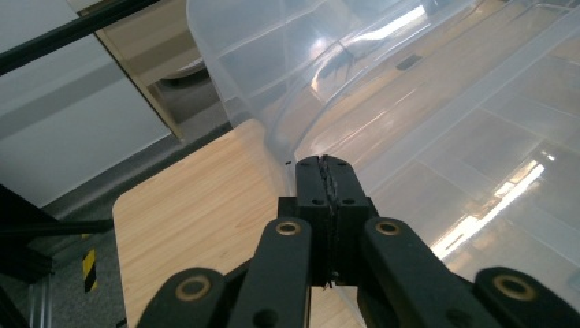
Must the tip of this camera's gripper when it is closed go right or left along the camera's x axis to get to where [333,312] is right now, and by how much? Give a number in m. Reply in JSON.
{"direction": "right", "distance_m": 0.032}

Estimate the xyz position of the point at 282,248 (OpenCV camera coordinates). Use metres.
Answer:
(-0.002, 0.019, 0.066)

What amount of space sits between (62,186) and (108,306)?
2.116 feet

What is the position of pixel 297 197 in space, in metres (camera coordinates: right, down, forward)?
(0.002, 0.010, 0.087)

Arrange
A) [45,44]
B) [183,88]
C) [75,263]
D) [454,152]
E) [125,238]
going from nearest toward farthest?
[454,152] < [125,238] < [45,44] < [75,263] < [183,88]

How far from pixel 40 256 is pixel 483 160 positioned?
154.0cm

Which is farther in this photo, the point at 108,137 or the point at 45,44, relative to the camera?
the point at 108,137

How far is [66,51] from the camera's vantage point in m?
1.076

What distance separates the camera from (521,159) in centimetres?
31.9

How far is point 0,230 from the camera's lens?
1.044m

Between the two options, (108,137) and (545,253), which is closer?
(545,253)

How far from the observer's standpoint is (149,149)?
144.8 cm

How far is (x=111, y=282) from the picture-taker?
109.8 centimetres

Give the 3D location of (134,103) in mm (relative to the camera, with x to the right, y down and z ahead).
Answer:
(-684, -263, 1298)

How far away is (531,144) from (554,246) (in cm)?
11.5

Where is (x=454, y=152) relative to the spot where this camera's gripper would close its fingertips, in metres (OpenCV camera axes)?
(0.176, -0.014, 0.223)

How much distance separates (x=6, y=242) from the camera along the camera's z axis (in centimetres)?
108.3

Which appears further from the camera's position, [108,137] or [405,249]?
[108,137]

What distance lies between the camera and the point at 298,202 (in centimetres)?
8.3

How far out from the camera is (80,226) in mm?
1182

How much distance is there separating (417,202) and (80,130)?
1.402m

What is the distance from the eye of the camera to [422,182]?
32.2 centimetres

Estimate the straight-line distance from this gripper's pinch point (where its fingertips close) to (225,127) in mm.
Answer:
1436

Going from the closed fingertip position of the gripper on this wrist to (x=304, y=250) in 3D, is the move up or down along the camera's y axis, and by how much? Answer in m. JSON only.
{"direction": "down", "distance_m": 0.017}

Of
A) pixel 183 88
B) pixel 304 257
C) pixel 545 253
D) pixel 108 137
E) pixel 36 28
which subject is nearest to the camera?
pixel 304 257

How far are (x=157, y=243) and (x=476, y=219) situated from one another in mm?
385

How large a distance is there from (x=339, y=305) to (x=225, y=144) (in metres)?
0.312
